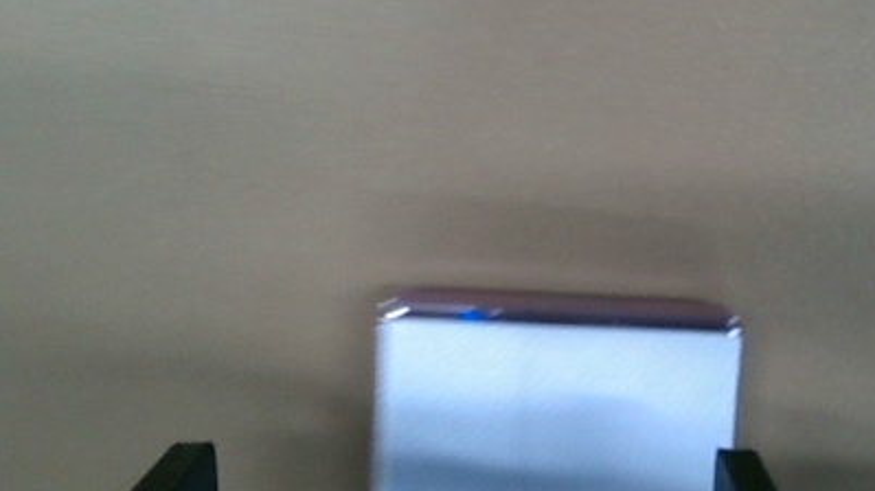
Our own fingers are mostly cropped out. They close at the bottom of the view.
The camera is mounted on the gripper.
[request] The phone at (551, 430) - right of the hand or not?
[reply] yep
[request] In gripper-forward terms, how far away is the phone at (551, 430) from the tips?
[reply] approx. 0.6 in
